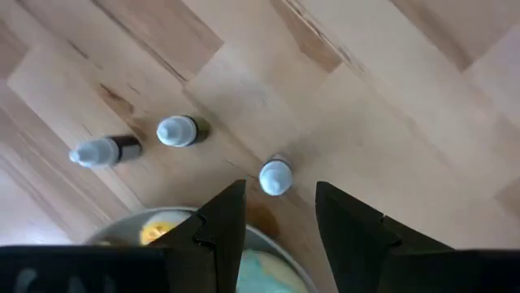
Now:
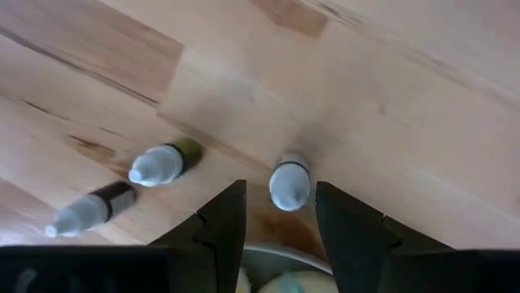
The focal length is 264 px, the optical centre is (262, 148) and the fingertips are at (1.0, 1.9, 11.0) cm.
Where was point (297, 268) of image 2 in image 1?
[259, 247]
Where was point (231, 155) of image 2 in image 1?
[231, 141]
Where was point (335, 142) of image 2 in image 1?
[317, 156]
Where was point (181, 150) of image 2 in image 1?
[197, 126]
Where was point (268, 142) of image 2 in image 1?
[265, 140]
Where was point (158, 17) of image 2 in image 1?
[210, 12]
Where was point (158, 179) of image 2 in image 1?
[175, 143]
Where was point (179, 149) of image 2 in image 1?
[197, 125]
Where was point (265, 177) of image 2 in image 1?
[254, 167]
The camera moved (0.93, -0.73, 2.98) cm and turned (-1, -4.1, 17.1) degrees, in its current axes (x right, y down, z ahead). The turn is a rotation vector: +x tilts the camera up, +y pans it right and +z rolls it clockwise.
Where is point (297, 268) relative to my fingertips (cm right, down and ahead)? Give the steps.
Same point in image 1: (259, 247)
Lens distortion: small
With the camera's turn undone = (259, 247) rotated by (1, 4.1, -17.1) degrees = (306, 236)
Parallax in y = 236 - 268 = -32 px
Pixels from centre = 236 - 148 = 88 px
Depth = (focal length * move down - pixels from centre * move ahead) / parallax = (264 * (-0.73) - 88 * 2.98) / (-32) = (-192.72 - 262.24) / (-32) = -454.96 / (-32) = 14.2 cm
Right of the camera = (x - centre x) * depth / focal length = (297 - 262) * 14.2 / 264 = 1.9 cm
Down from the camera = (y - centre y) * depth / focal length = (268 - 148) * 14.2 / 264 = 6.5 cm
From the fingertips = (right, down, depth) - fingertips = (1.9, 6.5, 14.2) - (1.0, 1.9, 11.0) = (0.9, 4.6, 3.2) cm
Is that point where the fingertips would close? no
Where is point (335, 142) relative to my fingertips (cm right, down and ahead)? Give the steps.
Same point in image 1: (317, 156)
Lens distortion: small
With the camera's turn undone = (317, 156) rotated by (1, 4.1, -17.1) degrees = (336, 132)
Parallax in y = 132 - 142 = -10 px
Pixels from centre = 132 - 148 = -16 px
Depth = (focal length * move down - pixels from centre * move ahead) / parallax = (264 * (-0.73) - (-16) * 2.98) / (-10) = (-192.72 - (-47.68)) / (-10) = -145.04 / (-10) = 14.5 cm
Right of the camera = (x - centre x) * depth / focal length = (335 - 262) * 14.5 / 264 = 4.0 cm
Down from the camera = (y - centre y) * depth / focal length = (142 - 148) * 14.5 / 264 = -0.3 cm
From the fingertips = (right, down, depth) - fingertips = (4.0, -0.3, 14.5) - (1.0, 1.9, 11.0) = (3.0, -2.2, 3.5) cm
Is that point where the fingertips would close? no
